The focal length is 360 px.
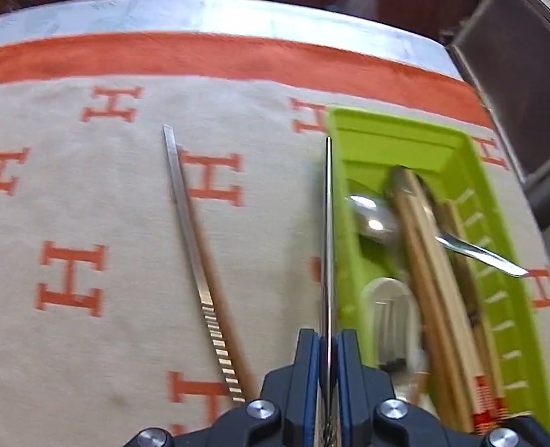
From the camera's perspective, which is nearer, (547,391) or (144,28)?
(547,391)

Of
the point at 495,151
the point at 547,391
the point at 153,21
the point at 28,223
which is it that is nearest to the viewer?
the point at 547,391

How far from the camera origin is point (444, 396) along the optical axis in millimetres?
170

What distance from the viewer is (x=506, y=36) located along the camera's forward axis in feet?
2.202

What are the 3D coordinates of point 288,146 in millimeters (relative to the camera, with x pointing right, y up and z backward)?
(9, 58, -265)

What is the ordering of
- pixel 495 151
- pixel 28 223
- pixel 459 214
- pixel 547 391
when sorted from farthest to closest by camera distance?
pixel 495 151, pixel 459 214, pixel 28 223, pixel 547 391

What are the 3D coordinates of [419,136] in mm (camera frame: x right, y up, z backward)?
(107, 67, -247)

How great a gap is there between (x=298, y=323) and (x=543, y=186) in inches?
26.08

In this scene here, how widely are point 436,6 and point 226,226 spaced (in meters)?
1.029

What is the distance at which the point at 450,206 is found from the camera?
24.6 cm

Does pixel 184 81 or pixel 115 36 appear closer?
pixel 184 81

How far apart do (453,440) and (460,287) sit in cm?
17.7

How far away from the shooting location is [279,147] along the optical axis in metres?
0.263

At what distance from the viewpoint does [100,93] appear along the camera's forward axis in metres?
0.269

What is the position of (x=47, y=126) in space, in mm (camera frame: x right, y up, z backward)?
(-191, 81, -245)

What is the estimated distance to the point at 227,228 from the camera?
0.732 feet

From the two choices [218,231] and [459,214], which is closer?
[218,231]

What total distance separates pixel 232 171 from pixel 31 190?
0.152 meters

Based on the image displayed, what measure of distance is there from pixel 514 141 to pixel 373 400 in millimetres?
799

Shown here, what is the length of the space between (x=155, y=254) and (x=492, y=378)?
22.5cm

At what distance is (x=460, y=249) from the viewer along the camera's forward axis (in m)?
0.211

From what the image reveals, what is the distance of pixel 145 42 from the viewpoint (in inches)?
12.29

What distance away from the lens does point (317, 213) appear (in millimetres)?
239
